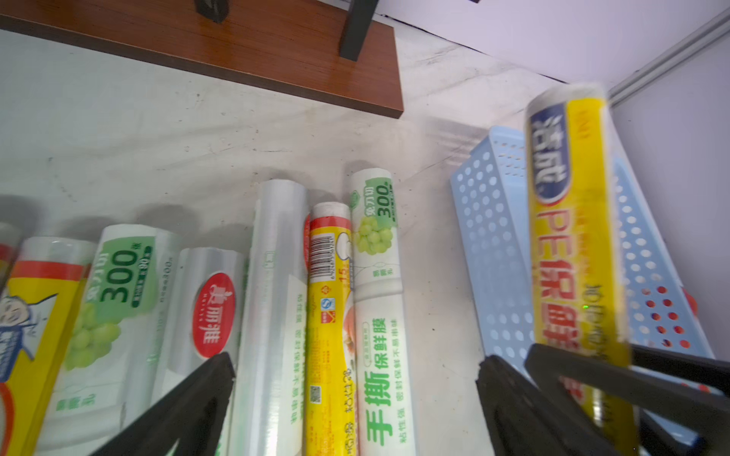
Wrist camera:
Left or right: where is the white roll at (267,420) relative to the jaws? left
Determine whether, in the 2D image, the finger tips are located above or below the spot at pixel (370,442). above
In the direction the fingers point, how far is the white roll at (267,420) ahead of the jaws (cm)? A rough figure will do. 3
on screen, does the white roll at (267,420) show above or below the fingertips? below
